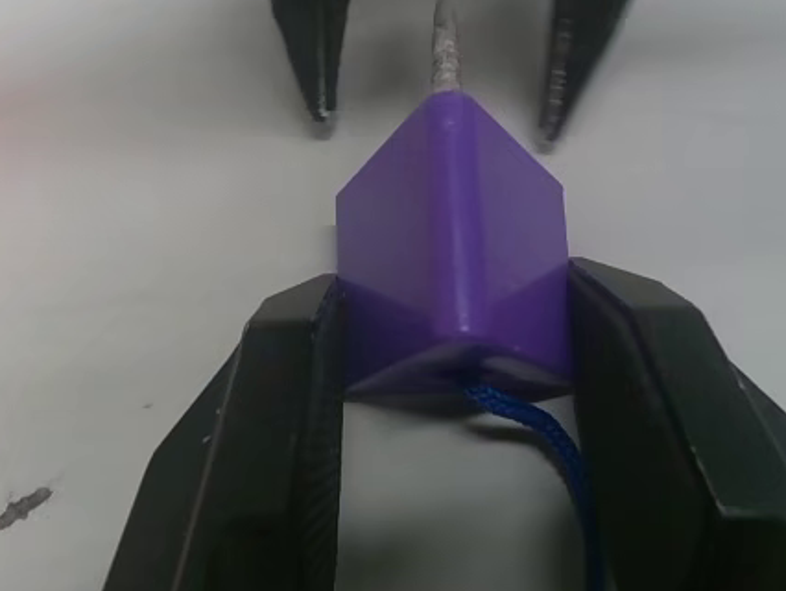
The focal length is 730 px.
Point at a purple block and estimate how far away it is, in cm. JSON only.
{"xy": [452, 252], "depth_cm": 7.8}
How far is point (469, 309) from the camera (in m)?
0.074
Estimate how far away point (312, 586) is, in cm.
6.6
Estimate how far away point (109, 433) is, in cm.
9.6
